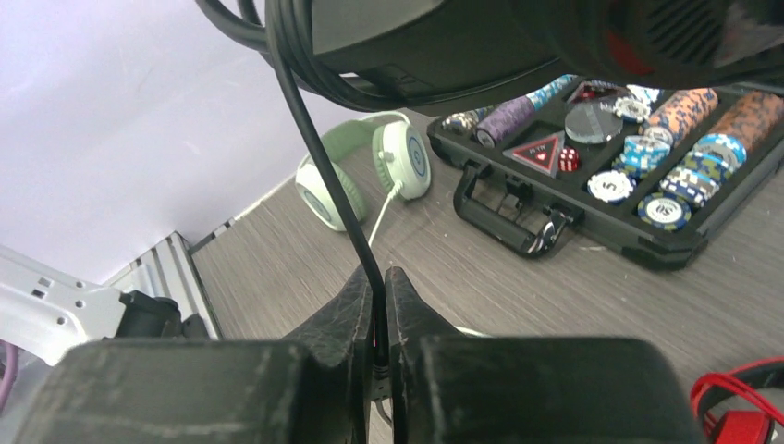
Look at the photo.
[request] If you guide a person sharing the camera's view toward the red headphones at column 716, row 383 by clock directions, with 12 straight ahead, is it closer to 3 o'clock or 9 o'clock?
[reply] 3 o'clock
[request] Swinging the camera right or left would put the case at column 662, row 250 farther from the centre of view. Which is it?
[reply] left
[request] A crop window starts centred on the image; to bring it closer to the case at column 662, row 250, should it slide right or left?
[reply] right
